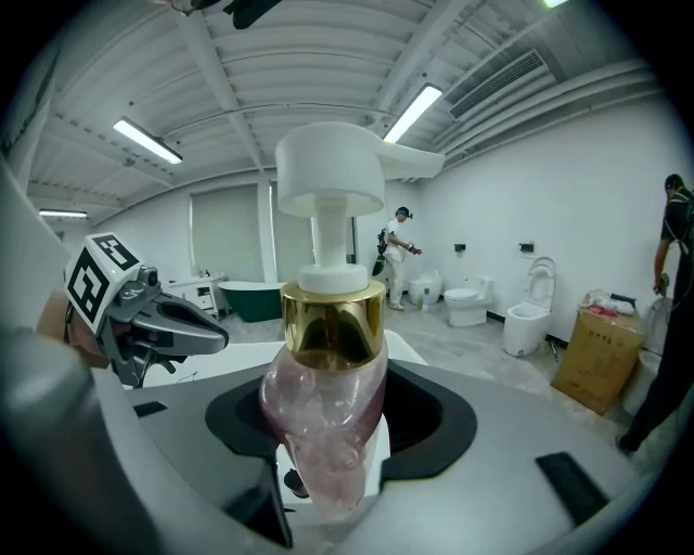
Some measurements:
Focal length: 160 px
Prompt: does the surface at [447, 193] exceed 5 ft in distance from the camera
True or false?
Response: true

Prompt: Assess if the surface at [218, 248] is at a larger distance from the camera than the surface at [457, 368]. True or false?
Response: true

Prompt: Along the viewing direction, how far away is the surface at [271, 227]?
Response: 9 ft

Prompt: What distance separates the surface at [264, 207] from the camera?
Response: 9 ft

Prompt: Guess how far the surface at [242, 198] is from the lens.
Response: 9 ft

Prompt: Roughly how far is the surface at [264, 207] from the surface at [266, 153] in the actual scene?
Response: 3 ft

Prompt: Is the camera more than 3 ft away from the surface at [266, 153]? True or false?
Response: true

